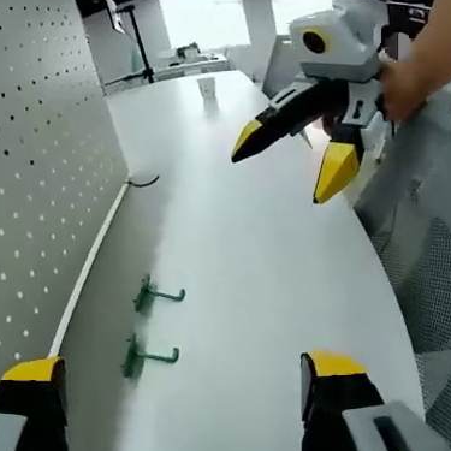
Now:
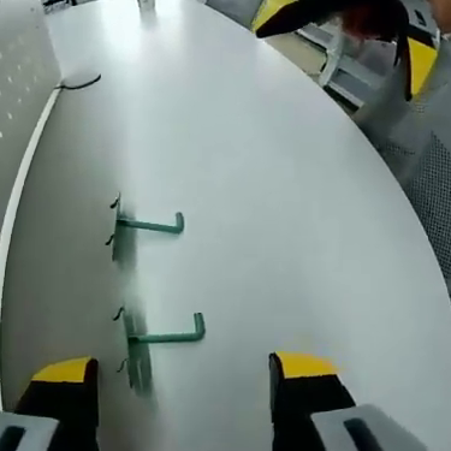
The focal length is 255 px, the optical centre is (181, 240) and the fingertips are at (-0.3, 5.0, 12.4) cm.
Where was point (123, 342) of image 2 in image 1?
[128, 354]
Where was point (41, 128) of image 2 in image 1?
[108, 224]
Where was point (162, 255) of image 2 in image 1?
[167, 313]
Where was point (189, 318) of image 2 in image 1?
[170, 349]
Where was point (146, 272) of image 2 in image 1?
[155, 323]
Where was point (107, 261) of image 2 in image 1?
[133, 312]
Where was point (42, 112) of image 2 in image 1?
[110, 208]
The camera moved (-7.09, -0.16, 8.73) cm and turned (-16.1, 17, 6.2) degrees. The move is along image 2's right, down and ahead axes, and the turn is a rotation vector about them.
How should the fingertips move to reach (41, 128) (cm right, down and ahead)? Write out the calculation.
In image 1: (108, 224)
Lens distortion: too large to triangulate
Depth ≈ 22.1 cm
Right of the camera ≈ -14.8 cm
Down from the camera ≈ -11.9 cm
From the fingertips = (right, down, depth) - fingertips = (-14.8, -11.9, 22.1) - (-0.3, 5.0, 12.4) = (-14.5, -16.9, 9.7) cm
Between the fingers? no
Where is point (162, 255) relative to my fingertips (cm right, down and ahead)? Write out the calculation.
In image 1: (167, 313)
Lens distortion: small
Corrected for the turn = (167, 313) rotated by (16.1, -17, -6.2) degrees = (94, 246)
Shift in x = 94 - 162 = -68 px
Pixels from centre = 94 - 181 = -87 px
Depth = (focal length * move right - pixels from centre * move ahead) / shift = (255 * (-7.09) - (-87) * 8.73) / (-68) = (-1807.95 - (-759.51)) / (-68) = -1048.44 / (-68) = 15.4 cm
Right of the camera = (x - centre x) * depth / focal length = (162 - 181) * 15.4 / 255 = -1.1 cm
Down from the camera = (y - centre y) * depth / focal length = (255 - 240) * 15.4 / 255 = 0.9 cm
From the fingertips = (right, down, depth) - fingertips = (-1.1, 0.9, 15.4) - (-0.3, 5.0, 12.4) = (-0.8, -4.1, 3.0) cm
Between the fingers? no
